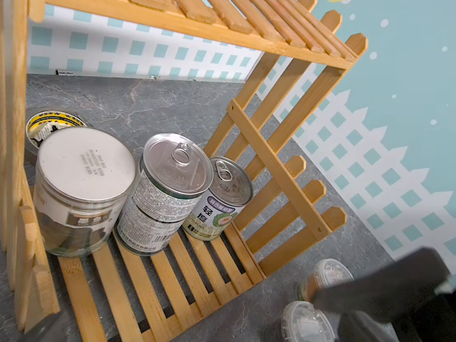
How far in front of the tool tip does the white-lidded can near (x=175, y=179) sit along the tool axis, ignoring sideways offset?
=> About 172 mm along the axis.
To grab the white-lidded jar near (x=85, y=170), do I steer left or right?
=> The answer is left.
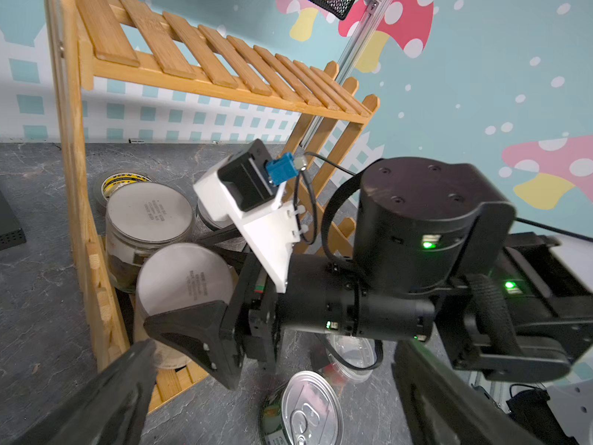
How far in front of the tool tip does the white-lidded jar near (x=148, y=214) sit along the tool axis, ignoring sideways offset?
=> About 173 mm along the axis.
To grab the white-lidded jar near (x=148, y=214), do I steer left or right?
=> The answer is left.
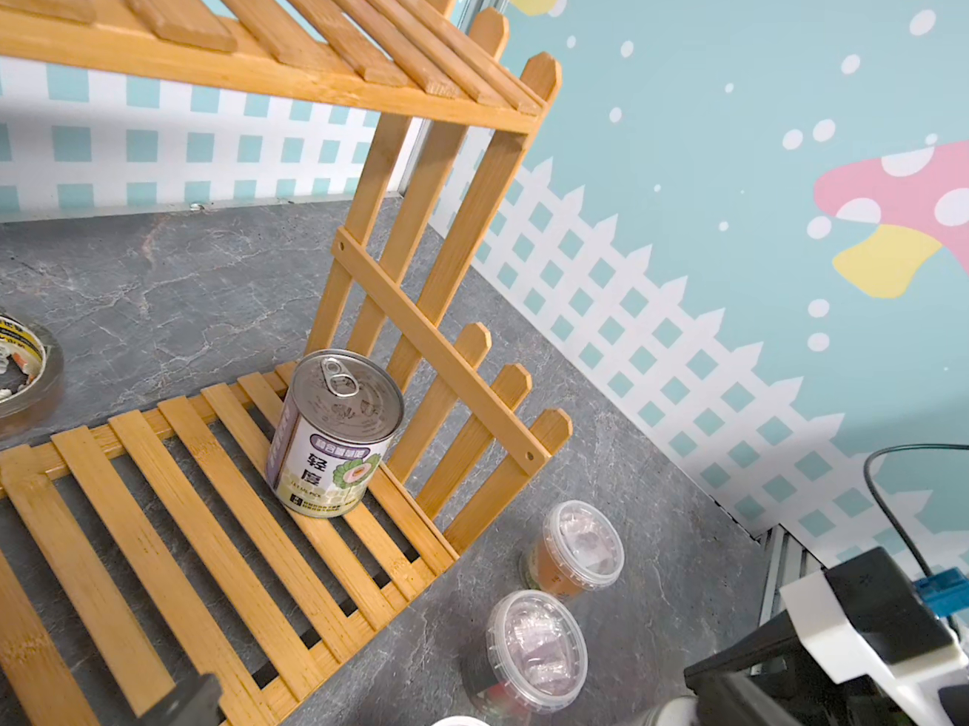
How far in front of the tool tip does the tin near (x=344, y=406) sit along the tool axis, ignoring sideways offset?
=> About 223 mm along the axis.
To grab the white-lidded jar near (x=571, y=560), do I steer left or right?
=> The answer is right.
